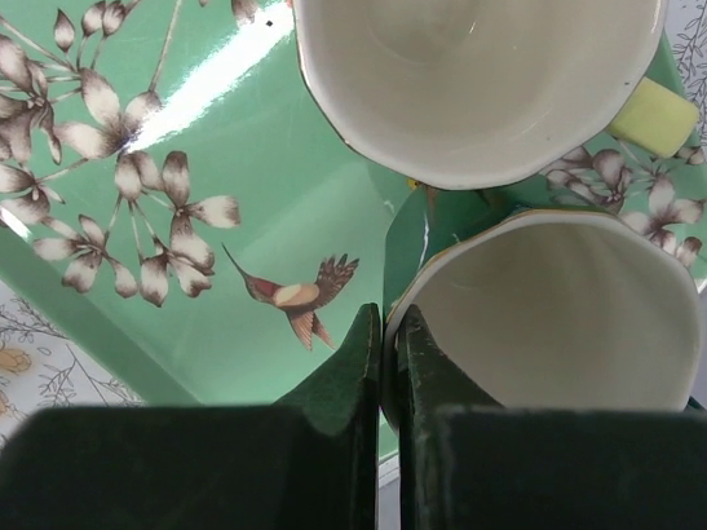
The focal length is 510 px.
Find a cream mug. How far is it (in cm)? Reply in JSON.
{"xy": [464, 58], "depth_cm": 21.7}
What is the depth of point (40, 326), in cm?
27.0
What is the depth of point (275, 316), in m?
0.273
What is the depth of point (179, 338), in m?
0.275
